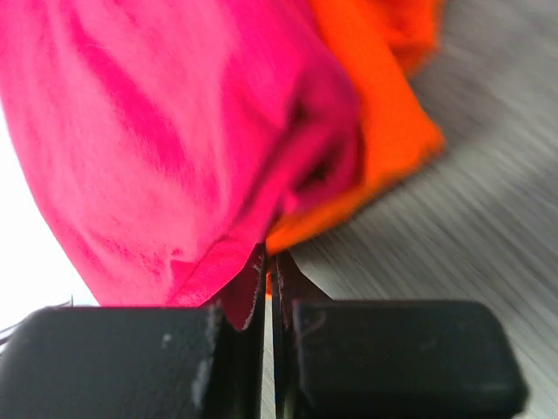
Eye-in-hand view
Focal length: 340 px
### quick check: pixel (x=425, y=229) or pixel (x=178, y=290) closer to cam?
Pixel (x=425, y=229).

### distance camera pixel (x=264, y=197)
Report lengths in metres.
0.121 m.

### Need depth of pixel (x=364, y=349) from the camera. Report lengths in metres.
0.032 m.

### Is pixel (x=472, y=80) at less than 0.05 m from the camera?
No.

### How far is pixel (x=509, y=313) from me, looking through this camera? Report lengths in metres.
0.094 m.

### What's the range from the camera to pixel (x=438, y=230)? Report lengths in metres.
0.101 m.

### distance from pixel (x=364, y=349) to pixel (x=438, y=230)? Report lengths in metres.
0.080 m.

